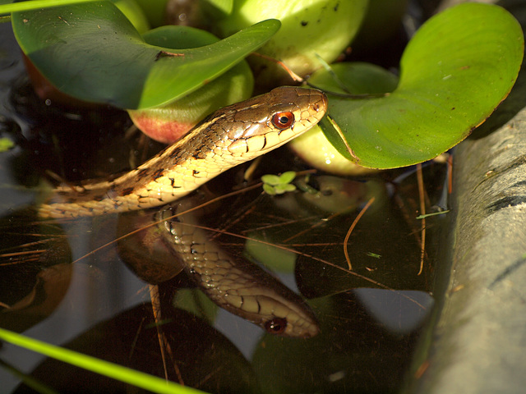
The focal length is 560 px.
Q1. Let me know the depth of the green leaf at (431, 89). In centimeters, please. Tell me briefly.
A1. I'd estimate 13.0cm.

Q2. Give me the depth of the surface at (251, 324). In centimeters, please. Tell me briefly.
A2. Approximately 11.4cm.

Q3. What depth does the camera see the surface at (367, 41) at (centimeters)? Tell me briefly.
A3. Depth: 17.9cm.

Q4. What's the distance from my viewpoint to the surface at (169, 304) (centimeters)? Tell me briefly.
A4. The camera is 11.7cm from the surface at (169, 304).

Q5. What's the distance to the surface at (371, 112) from the camera position (centimeters)? Tell me briefly.
A5. 12.9cm or so.

Q6. Quick check: how far is the green leaf at (431, 89) from the surface at (367, 41) (centimeters)? Tell me briefly.
A6. Approximately 5.5cm.

